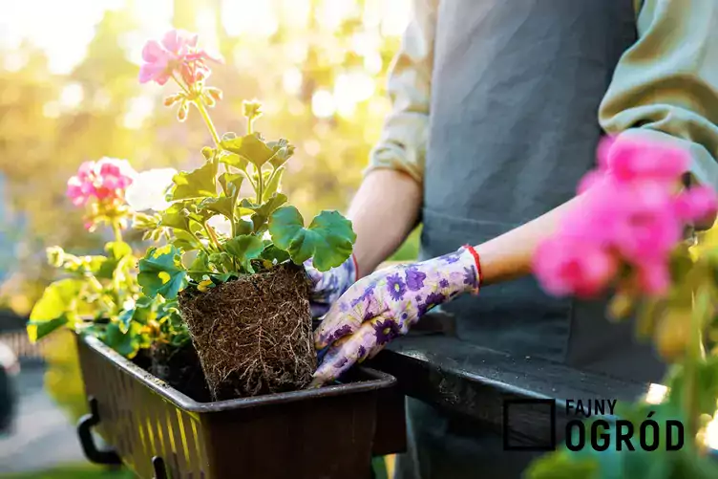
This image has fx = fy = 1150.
* **max dimension of the pink geranium flower near (623,221):** 3.9 inches
* **closer to viewer the pink geranium flower near (623,221) vs the floral patterned glove near (390,308):** the pink geranium flower
* **estimated width of the exposed root near (254,333):** 4.5 inches
* **the planter rim near (234,403) camera depth:** 35.7 inches
